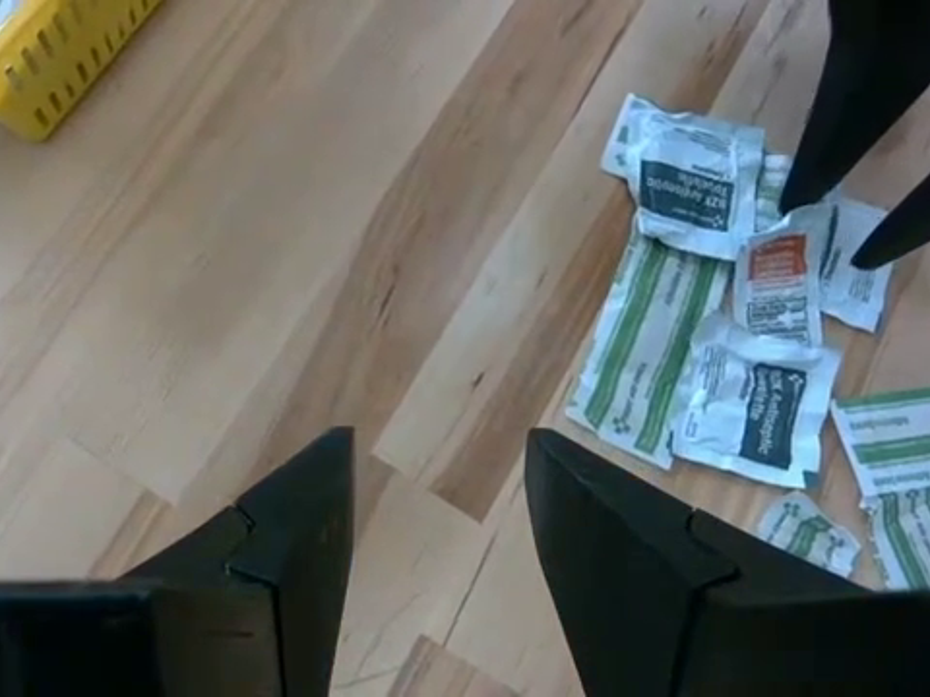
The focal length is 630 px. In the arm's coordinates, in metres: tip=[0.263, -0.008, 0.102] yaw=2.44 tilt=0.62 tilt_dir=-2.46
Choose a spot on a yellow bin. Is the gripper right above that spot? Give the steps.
Yellow bin: at (24, 80)
Going straight down, the gripper lands at: (374, 491)
Gap right in the image ≈ -0.111 m
Gap up in the image ≈ 0.118 m
Image right, in the arm's axes = (cos(yaw), sin(yaw)) = (cos(2.44), sin(2.44)) = (-0.764, 0.645)
Image up, in the arm's axes = (-sin(yaw), cos(yaw)) = (-0.645, -0.764)
Move = gap right · image right + gap up · image up = -0.111 · (-0.764, 0.645) + 0.118 · (-0.645, -0.764) = (0.009, -0.162) m
Goal = tip + move = (0.263, -0.008) + (0.009, -0.162) = (0.272, -0.170) m
Length of the move = √(0.009² + (-0.162)²) = 0.162 m
Lined up (within 0.02 m)? 0.162 ≥ 0.02, so no
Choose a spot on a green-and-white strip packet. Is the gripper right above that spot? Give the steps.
Green-and-white strip packet: at (919, 434)
Going straight down, the gripper lands at: (374, 491)
Gap right in the image ≈ 0.199 m
Gap up in the image ≈ 0.020 m
Image right, in the arm's axes = (cos(yaw), sin(yaw)) = (cos(2.44), sin(2.44)) = (-0.764, 0.645)
Image up, in the arm's axes = (-sin(yaw), cos(yaw)) = (-0.645, -0.764)
Move = gap right · image right + gap up · image up = 0.199 · (-0.764, 0.645) + 0.020 · (-0.645, -0.764) = (-0.165, 0.113) m
Goal = tip + move = (0.263, -0.008) + (-0.165, 0.113) = (0.098, 0.105) m
Length of the move = √((-0.165)² + 0.113²) = 0.200 m
Lined up (within 0.02 m)? 0.200 ≥ 0.02, so no
